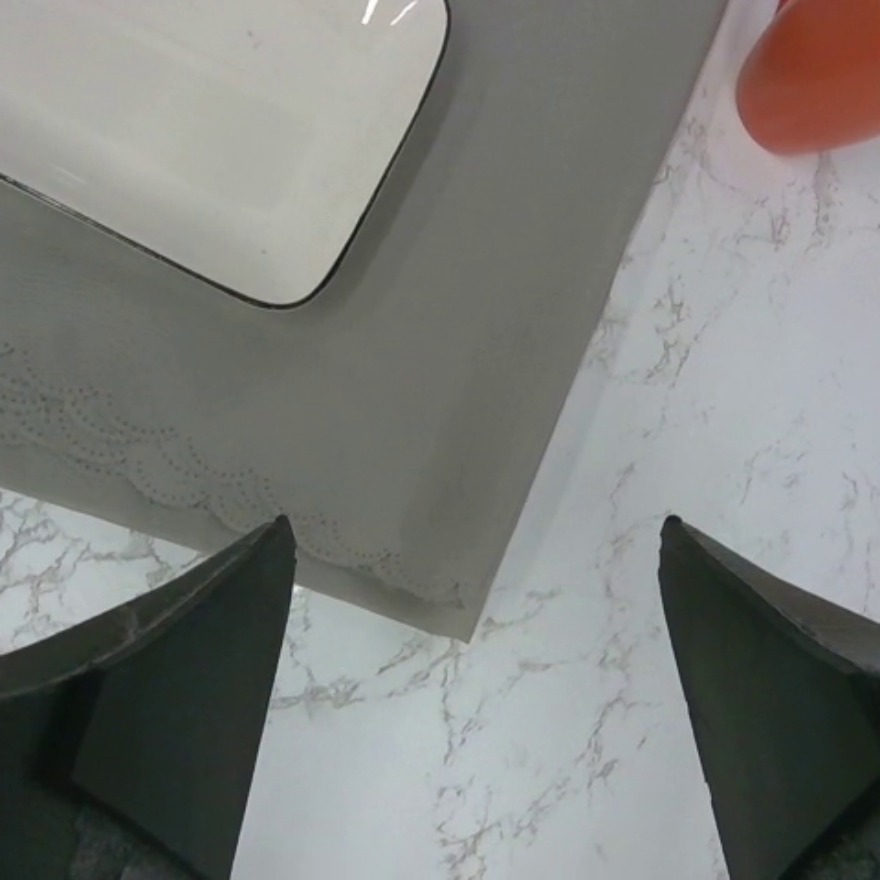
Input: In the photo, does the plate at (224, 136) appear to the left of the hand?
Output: Yes.
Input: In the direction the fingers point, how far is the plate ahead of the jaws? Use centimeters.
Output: 19.1 cm.
